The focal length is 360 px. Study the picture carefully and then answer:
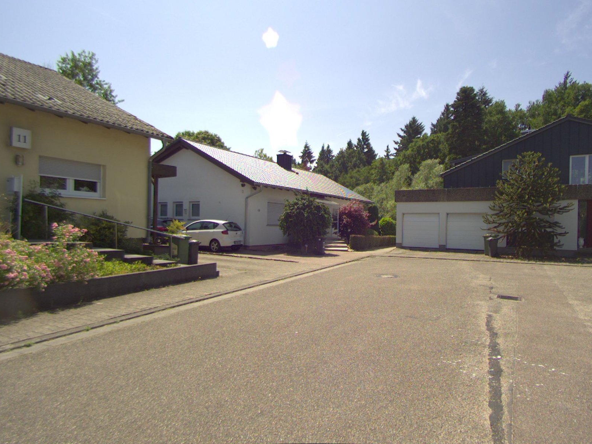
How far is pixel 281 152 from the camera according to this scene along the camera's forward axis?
3022 centimetres

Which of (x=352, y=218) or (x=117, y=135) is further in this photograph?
(x=352, y=218)

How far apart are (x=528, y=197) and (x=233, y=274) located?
1579cm

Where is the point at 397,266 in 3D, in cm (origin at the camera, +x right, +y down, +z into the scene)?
(365, 153, 1286)

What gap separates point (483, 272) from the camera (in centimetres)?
1157

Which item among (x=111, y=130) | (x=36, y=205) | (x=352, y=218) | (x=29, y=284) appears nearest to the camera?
(x=29, y=284)

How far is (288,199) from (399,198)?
799 cm

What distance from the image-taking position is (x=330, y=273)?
10.6 m

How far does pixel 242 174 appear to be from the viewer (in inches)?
776

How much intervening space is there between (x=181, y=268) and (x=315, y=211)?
34.1ft

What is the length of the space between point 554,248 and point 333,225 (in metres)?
13.5

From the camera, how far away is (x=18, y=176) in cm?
881

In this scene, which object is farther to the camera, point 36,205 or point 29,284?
point 36,205

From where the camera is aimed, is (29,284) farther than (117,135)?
No

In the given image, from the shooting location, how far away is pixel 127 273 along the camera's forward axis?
782cm

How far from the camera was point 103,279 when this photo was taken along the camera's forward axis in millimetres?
7318

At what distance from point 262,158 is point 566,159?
47.4m

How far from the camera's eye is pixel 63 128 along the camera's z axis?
1019cm

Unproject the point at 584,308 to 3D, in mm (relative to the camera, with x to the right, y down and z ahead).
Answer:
(5496, 1590, 6618)

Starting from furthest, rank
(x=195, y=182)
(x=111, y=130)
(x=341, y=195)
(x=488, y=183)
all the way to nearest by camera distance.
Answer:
(x=341, y=195) > (x=195, y=182) > (x=488, y=183) > (x=111, y=130)

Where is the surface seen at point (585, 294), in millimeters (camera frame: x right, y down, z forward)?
(6584, 1583, 7881)

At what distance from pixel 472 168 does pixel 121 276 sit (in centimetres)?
2103

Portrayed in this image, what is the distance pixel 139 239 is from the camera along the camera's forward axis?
12.3m
